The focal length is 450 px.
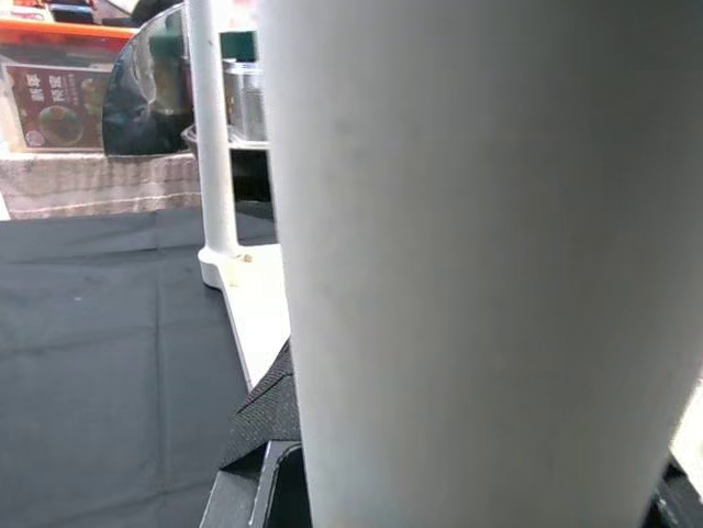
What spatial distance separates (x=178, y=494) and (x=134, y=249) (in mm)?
416

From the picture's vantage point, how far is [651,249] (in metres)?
0.039

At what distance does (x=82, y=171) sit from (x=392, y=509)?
4.087ft

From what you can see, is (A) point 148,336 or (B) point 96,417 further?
(A) point 148,336

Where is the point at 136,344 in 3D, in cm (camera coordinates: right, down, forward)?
(-21.3, 8.6, 44.4)

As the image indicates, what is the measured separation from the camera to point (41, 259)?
1.937ft

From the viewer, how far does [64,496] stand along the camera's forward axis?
0.975ft

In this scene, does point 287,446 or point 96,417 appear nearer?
point 287,446

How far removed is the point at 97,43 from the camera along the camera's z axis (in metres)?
1.026

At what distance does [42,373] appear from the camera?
39.9 centimetres

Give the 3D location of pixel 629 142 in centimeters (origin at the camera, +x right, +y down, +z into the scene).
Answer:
(2.2, -0.9, 3.5)

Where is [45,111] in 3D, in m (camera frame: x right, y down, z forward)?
(-0.716, -0.346, 1.050)

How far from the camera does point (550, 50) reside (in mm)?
33

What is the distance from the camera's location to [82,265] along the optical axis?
1.905ft

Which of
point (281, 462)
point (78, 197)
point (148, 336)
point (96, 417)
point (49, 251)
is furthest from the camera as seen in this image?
point (78, 197)

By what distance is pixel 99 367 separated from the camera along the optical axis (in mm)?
411

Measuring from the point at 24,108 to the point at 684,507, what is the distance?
1320 mm

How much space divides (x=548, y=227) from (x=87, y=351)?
19.16 inches

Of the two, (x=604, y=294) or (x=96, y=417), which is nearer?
(x=604, y=294)

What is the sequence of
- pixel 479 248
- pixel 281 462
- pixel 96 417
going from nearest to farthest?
pixel 479 248 → pixel 281 462 → pixel 96 417

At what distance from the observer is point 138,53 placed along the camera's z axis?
1.065 m
